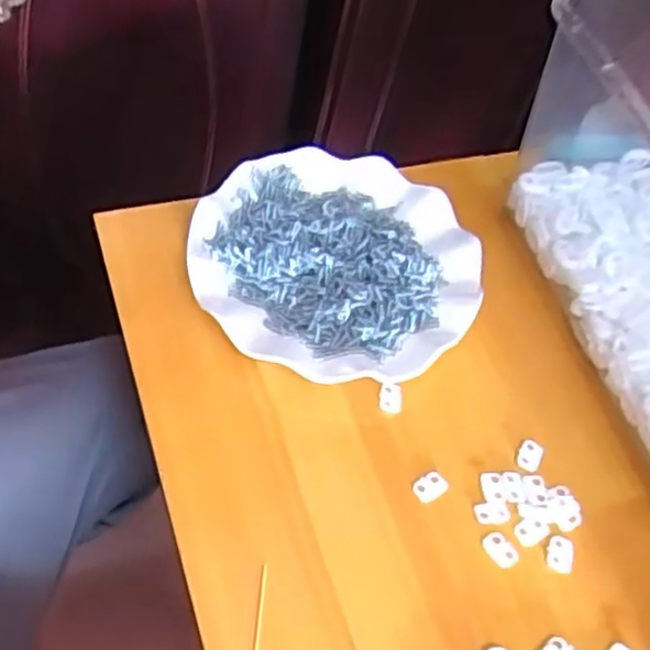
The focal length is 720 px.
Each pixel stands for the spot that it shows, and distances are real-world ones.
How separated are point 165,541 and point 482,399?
51.4cm

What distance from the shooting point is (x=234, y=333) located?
438 millimetres

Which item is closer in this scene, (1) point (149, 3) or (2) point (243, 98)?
(1) point (149, 3)

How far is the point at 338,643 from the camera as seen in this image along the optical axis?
0.353 meters

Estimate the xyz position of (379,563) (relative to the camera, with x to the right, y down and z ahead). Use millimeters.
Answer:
(30, 131, 385)

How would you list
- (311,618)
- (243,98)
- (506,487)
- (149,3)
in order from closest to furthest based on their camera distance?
(311,618) < (506,487) < (149,3) < (243,98)

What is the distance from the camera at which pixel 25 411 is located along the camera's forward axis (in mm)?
491

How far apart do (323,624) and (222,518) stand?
3.06 inches

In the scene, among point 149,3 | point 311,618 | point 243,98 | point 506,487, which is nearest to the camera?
point 311,618

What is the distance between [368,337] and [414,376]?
1.45 inches

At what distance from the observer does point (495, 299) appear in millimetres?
514

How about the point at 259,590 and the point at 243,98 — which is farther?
the point at 243,98

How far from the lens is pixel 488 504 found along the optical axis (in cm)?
41.7

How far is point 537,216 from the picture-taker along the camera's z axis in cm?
53.3

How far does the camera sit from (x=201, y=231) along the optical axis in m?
0.479

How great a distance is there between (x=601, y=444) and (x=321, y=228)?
21.9 centimetres

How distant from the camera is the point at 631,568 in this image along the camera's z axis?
409 mm

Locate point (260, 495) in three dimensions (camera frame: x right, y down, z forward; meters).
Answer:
(-0.036, 0.096, 0.392)

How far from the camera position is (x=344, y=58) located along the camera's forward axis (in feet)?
2.562

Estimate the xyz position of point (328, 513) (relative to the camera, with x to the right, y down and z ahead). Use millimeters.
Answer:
(2, 107, 398)

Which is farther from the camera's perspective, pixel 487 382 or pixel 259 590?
pixel 487 382

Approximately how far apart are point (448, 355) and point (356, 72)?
426 millimetres

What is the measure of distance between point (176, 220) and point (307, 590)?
0.867 ft
